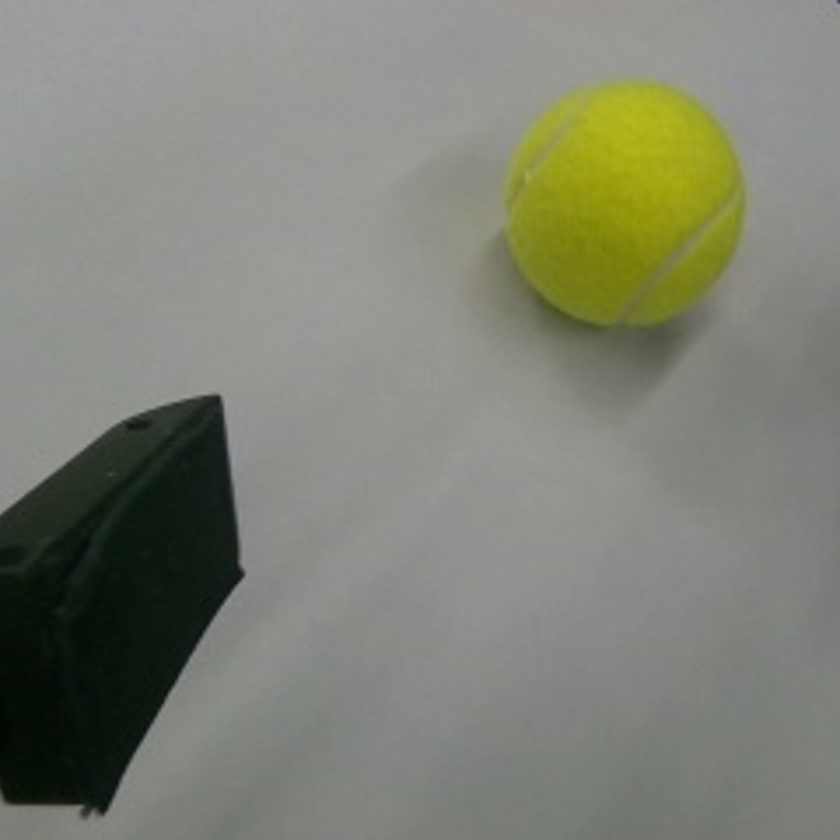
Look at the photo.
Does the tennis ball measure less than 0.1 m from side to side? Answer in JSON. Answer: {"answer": true}
